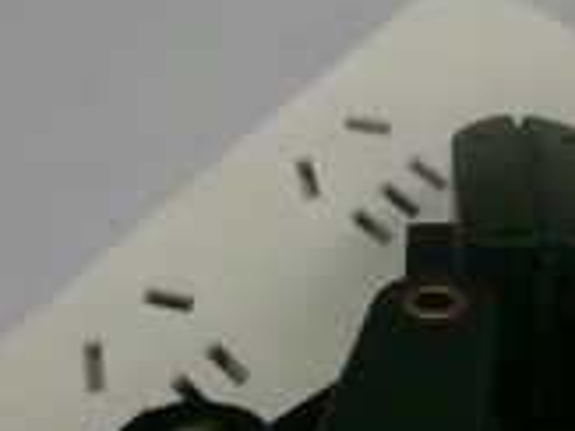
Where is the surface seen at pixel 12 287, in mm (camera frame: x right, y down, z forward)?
(-53, 15, 169)

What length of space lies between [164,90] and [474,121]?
86 millimetres

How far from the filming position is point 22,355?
0.400 ft

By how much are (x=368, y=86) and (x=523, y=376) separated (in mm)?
67

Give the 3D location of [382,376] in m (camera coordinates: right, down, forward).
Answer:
(0.008, 0.014, 0.067)

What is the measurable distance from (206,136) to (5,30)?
0.07m

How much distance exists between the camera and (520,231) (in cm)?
8.3

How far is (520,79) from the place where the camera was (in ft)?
0.42

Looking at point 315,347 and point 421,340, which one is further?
point 315,347

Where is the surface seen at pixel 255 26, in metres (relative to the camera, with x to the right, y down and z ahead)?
(-0.007, -0.046, 0.192)

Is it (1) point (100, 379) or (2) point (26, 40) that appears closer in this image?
(1) point (100, 379)

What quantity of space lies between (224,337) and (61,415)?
2.4 centimetres

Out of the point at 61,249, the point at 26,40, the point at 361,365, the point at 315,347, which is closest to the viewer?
the point at 361,365

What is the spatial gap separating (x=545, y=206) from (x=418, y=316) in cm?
2.3

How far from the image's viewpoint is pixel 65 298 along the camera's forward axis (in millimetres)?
125

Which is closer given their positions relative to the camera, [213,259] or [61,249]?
[213,259]

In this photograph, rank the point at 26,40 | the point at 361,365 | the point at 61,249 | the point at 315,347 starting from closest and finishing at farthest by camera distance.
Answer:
the point at 361,365, the point at 315,347, the point at 61,249, the point at 26,40

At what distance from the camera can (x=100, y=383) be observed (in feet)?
0.38

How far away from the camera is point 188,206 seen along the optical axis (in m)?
0.13

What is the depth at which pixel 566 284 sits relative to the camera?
0.08 metres

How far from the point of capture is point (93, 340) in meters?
0.12

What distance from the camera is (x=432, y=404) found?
63mm
